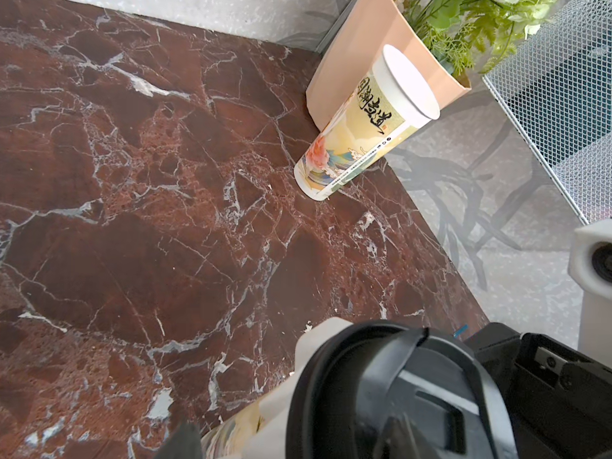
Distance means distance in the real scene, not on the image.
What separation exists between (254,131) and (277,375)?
0.288 meters

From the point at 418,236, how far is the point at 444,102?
217 mm

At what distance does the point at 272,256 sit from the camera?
0.357 meters

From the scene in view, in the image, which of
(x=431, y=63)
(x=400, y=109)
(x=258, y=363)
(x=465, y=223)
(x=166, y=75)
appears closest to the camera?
(x=258, y=363)

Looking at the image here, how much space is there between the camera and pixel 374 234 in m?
0.513

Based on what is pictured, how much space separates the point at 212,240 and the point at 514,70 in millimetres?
484

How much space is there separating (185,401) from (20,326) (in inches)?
4.51

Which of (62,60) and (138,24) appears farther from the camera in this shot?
(138,24)

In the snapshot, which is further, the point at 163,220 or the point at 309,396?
the point at 163,220

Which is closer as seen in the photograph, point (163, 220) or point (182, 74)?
point (163, 220)

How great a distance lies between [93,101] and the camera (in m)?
0.306

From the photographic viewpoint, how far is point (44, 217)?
232 mm

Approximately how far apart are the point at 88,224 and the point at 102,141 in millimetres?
82

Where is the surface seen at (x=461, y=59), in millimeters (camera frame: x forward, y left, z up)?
(493, -218, 222)

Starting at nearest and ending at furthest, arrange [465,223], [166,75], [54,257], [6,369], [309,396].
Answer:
[309,396] → [6,369] → [54,257] → [166,75] → [465,223]

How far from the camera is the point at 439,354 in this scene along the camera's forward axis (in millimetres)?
124

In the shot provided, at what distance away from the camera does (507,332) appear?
0.702ft

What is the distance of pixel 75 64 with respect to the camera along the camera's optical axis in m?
0.312

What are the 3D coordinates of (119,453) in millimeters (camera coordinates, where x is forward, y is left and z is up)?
(195, 116, -131)

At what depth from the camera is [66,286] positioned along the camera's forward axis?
0.723 feet

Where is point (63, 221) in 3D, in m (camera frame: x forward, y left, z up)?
(0.239, 0.179, 0.005)

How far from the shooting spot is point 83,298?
0.223 meters

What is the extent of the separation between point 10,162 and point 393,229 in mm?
482
